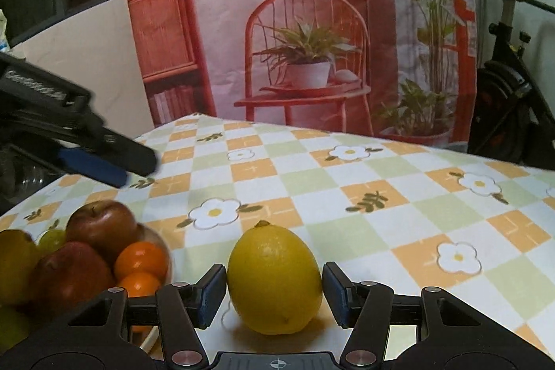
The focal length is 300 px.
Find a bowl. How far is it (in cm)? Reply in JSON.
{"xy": [157, 242], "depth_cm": 22.3}
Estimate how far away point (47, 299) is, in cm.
14.0
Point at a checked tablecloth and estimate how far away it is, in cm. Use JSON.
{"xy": [367, 211], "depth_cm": 26.9}
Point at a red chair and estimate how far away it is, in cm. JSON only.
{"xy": [301, 101], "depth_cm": 91.9}
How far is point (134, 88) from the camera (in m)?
1.065
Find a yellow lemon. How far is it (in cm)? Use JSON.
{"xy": [274, 277], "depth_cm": 12.4}
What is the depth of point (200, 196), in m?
0.332
